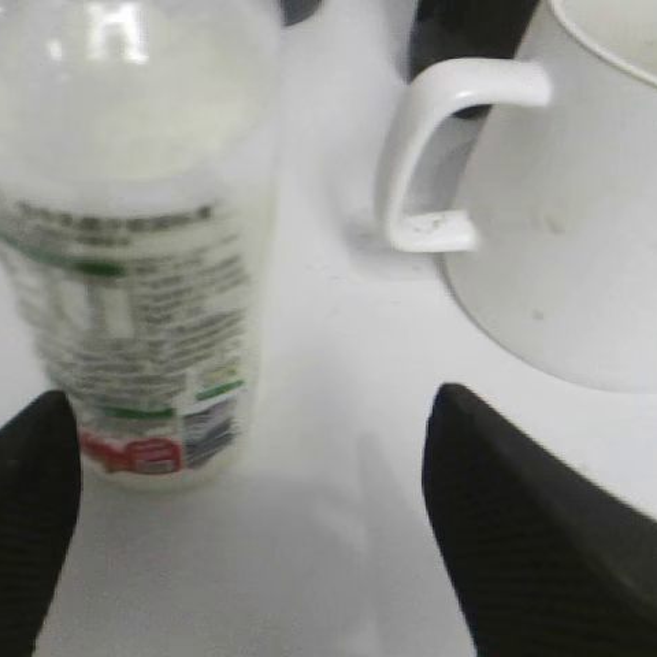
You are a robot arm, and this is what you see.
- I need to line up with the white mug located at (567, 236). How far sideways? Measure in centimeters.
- Right 7.9 centimeters.
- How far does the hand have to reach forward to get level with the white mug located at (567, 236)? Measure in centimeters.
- 5.9 centimeters.
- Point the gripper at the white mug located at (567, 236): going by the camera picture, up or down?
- Up.
